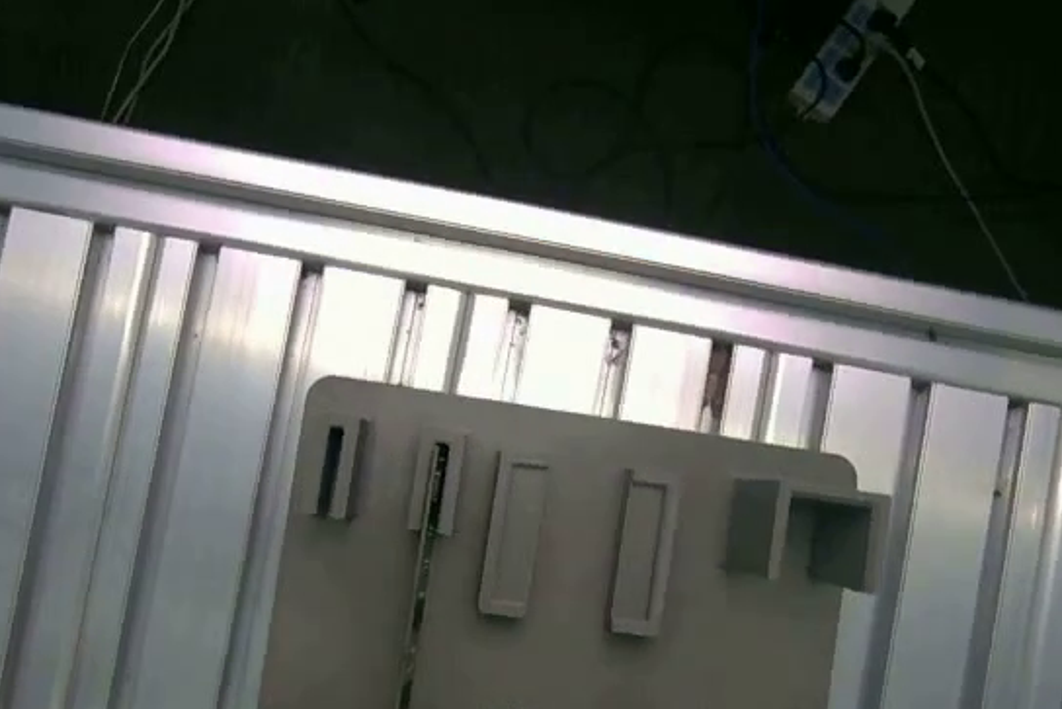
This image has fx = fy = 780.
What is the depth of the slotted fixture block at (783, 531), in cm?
25.2
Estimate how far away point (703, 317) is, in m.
0.297
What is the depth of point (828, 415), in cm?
29.6
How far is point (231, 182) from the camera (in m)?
0.291
